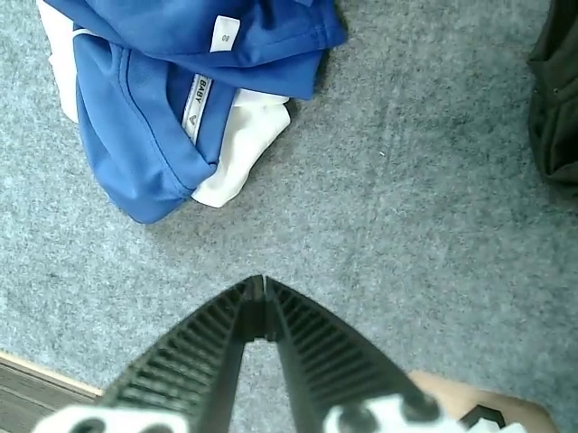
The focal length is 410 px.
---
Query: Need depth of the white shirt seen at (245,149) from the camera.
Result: 245 mm
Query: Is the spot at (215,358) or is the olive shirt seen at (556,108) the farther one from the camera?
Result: The olive shirt seen at (556,108)
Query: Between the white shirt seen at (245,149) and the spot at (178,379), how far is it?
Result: 174 mm
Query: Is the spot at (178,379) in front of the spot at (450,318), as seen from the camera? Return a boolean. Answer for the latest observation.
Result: True
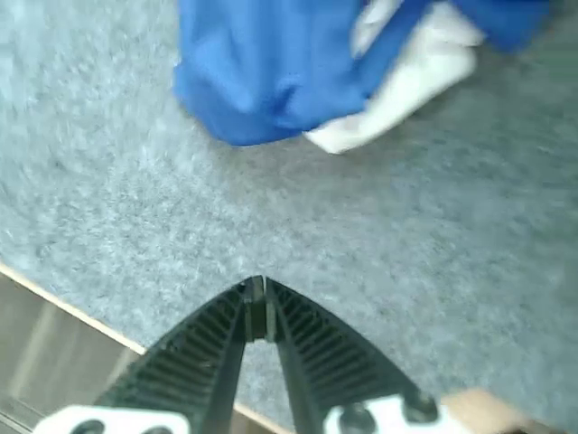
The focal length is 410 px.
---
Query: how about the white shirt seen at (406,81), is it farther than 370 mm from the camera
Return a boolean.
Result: False
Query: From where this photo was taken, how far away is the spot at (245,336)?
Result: 119 mm
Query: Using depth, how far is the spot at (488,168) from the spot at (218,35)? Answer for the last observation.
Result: 145 mm
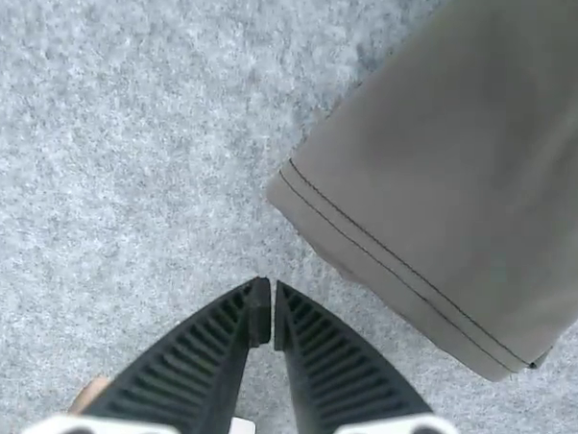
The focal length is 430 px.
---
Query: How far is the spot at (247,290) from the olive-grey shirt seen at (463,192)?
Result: 108 mm
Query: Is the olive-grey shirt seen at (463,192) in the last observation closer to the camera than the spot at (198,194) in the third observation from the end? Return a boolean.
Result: True
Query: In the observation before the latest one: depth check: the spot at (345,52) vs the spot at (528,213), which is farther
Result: The spot at (528,213)
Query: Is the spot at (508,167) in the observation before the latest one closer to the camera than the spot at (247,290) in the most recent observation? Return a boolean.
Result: False
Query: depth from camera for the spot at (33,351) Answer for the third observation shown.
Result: 256 mm
